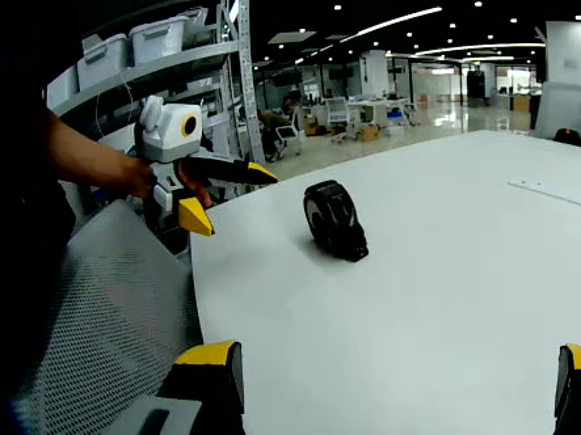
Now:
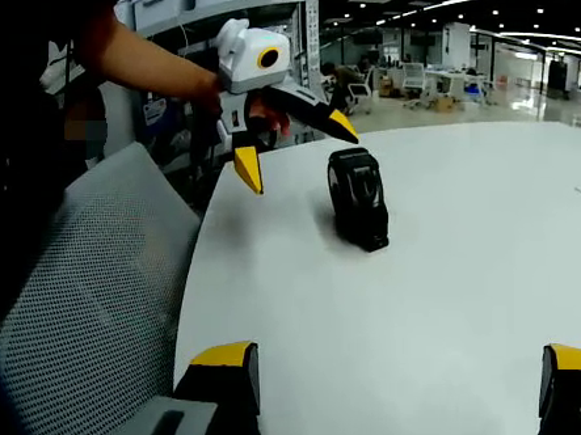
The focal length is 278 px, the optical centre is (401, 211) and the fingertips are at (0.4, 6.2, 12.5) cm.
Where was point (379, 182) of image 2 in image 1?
[352, 205]
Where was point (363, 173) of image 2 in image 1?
[340, 199]
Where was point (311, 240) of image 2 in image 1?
[301, 262]
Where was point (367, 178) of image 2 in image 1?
[344, 203]
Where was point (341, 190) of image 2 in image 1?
[323, 216]
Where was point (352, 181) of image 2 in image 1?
[332, 207]
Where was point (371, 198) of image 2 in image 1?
[349, 219]
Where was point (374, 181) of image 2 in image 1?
[349, 204]
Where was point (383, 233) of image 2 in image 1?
[363, 244]
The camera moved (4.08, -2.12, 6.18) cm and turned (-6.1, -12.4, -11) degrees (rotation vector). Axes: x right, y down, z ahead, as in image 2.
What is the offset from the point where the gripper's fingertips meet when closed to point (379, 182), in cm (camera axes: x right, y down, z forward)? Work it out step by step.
In image 1: (352, 205)
Lens distortion: small
Without the rotation = (352, 205) rotated by (6.1, 12.4, 11) degrees = (417, 172)
Disparity in x = 417 - 379 = 38 px
Pixels from centre = 417 - 401 = 16 px
Depth = (focal length * move right - pixels from centre * move ahead) / disparity = (278 * 4.08 - 16 * 6.18) / 38 = (1134.24 - 98.88) / 38 = 1035.36 / 38 = 27.2 cm
Right of the camera = (x - centre x) * depth / focal length = (379 - 401) * 27.2 / 278 = -2.2 cm
Down from the camera = (y - centre y) * depth / focal length = (182 - 211) * 27.2 / 278 = -2.8 cm
Offset = (right, down, depth) - fingertips = (-2.2, -2.8, 27.2) - (0.4, 6.2, 12.5) = (-2.6, -9.0, 14.7) cm
Would the fingertips close on that exact spot? no
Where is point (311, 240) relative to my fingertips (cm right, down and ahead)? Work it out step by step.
In image 1: (301, 262)
Lens distortion: too large to triangulate
Depth: about 28.5 cm
Right of the camera: about -9.6 cm
Down from the camera: about 3.1 cm
Offset = (right, down, depth) - fingertips = (-9.6, 3.1, 28.5) - (0.4, 6.2, 12.5) = (-10.0, -3.1, 16.0) cm
Would the fingertips close on that exact spot? no
